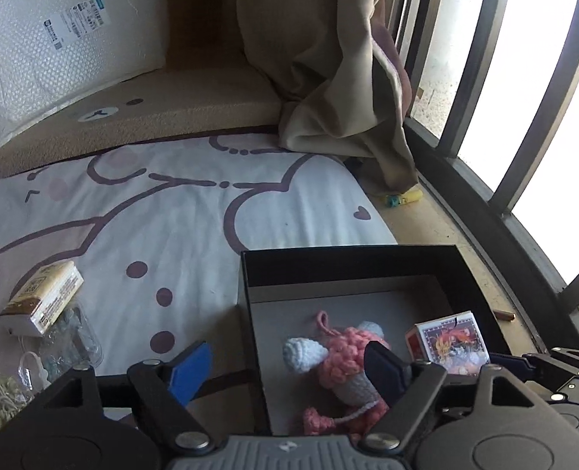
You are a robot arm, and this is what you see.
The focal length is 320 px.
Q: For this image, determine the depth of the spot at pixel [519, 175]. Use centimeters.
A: Close to 30.4 centimetres.
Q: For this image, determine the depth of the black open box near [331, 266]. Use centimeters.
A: Close to 25.4 centimetres.
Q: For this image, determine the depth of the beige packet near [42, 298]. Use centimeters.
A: Close to 19.4 centimetres.
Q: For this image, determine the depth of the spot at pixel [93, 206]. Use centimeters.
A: Close to 33.0 centimetres.
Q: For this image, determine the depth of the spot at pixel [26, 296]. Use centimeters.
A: Close to 19.4 centimetres.
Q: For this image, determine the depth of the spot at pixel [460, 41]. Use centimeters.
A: Close to 37.1 centimetres.
